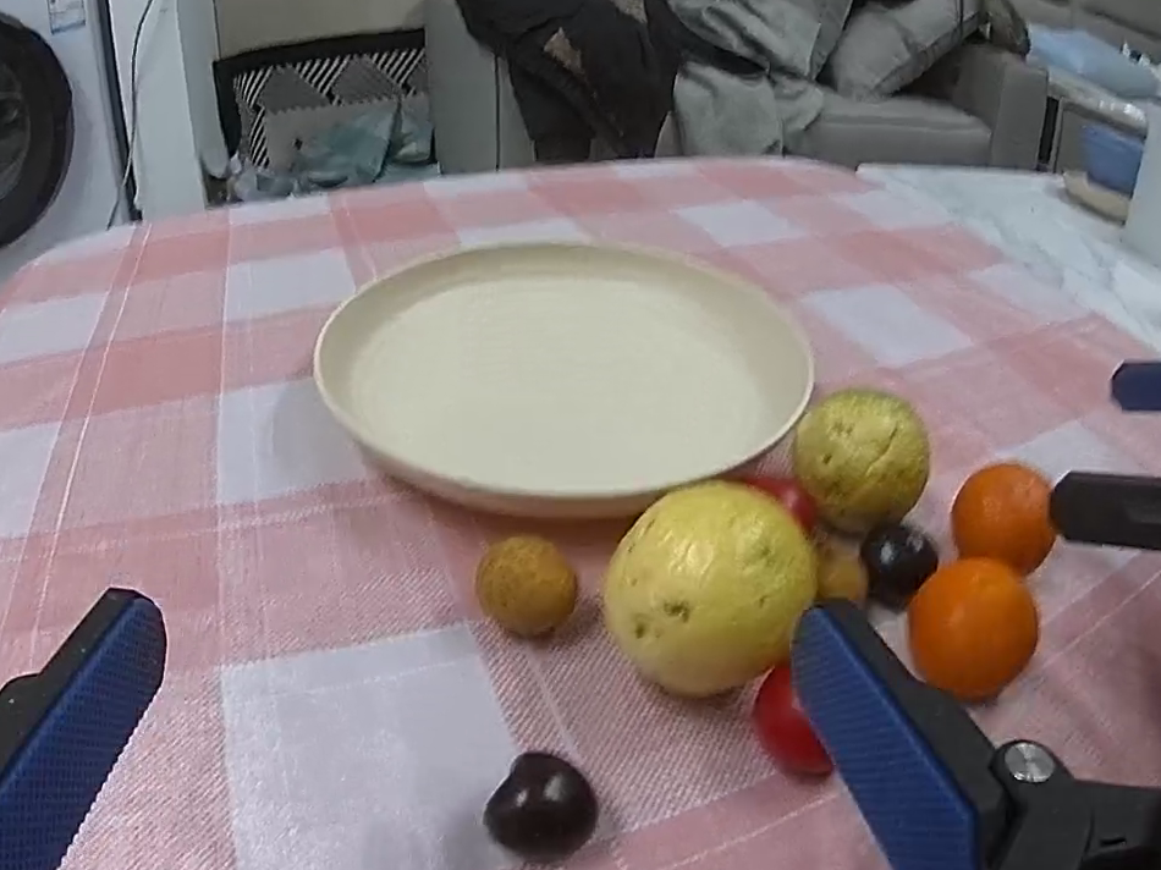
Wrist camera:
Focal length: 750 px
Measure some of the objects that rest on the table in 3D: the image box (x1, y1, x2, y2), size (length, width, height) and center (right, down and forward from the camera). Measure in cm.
- dark purple round fruit: [484, 753, 599, 861], [2.1, 1.9, 2.4], [-0.6, 8.5, 15.0] cm
- small brown longan: [475, 536, 578, 638], [2.6, 1.8, 2.5], [-1.4, 4.5, 20.2] cm

